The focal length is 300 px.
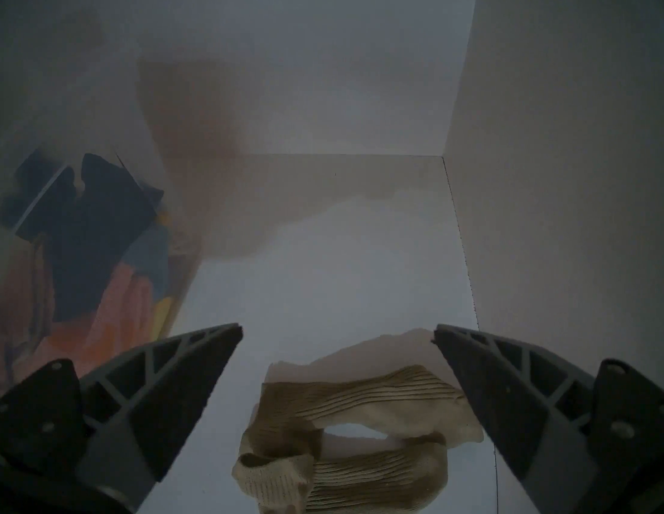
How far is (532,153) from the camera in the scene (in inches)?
7.55

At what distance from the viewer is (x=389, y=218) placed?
1.221 ft

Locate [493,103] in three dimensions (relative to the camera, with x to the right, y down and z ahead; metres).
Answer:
(0.155, -0.148, 0.255)

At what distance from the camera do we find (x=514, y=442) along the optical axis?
6.5 cm

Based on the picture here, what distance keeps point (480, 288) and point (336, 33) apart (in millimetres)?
333

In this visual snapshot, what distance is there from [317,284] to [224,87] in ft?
0.99

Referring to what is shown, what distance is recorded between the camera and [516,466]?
63 millimetres

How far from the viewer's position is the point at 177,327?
299 mm

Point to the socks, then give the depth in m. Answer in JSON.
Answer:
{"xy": [356, 451], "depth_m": 0.227}

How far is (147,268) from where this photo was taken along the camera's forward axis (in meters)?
0.26

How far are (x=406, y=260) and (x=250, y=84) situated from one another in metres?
0.31

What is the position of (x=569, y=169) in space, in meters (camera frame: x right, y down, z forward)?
(0.139, -0.051, 0.150)

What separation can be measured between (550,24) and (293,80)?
0.30 meters

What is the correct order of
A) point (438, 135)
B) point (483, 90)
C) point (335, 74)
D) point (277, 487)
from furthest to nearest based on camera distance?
point (438, 135) > point (335, 74) > point (483, 90) > point (277, 487)

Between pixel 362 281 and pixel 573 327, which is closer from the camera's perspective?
pixel 573 327

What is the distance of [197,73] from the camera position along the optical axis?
363mm

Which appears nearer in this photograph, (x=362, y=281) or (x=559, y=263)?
(x=559, y=263)

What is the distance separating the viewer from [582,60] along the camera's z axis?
0.406 ft
